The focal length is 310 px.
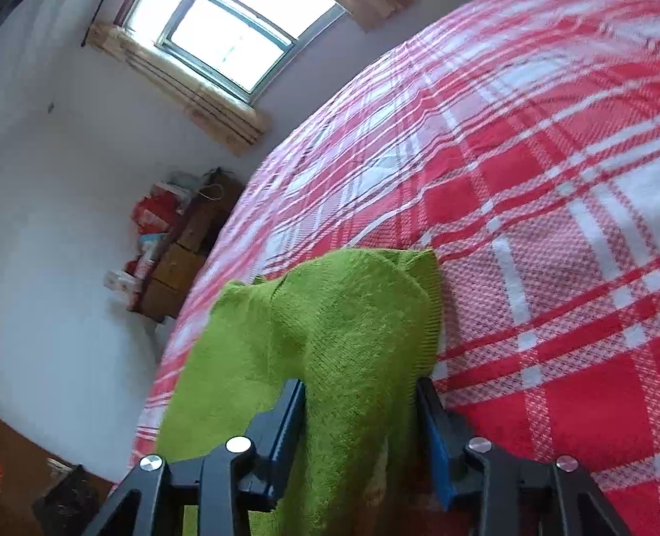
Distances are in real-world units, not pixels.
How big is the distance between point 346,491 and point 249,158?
7.614 feet

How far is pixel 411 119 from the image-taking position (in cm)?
26.1

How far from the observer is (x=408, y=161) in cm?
21.2

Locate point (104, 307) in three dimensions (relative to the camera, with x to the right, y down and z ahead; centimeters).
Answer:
(-159.2, 21.3, 168.3)

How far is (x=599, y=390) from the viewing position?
5.4 centimetres

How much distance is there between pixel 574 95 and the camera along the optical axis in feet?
0.355

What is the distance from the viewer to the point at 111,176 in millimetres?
2029

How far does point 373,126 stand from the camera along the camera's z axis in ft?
1.114

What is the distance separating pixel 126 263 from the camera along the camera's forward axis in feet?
6.117

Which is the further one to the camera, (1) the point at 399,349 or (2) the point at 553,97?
(2) the point at 553,97

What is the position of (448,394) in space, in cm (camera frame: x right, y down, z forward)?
(4.3, 4.5, 9.7)

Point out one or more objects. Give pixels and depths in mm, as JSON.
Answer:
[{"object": "green garment", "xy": [353, 314], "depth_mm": 115}]

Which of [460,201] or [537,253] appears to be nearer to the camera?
[537,253]

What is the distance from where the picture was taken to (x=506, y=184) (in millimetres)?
123

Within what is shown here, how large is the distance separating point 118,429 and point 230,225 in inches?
65.22

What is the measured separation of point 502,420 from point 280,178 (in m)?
0.617

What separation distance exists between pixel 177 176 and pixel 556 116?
2651 mm
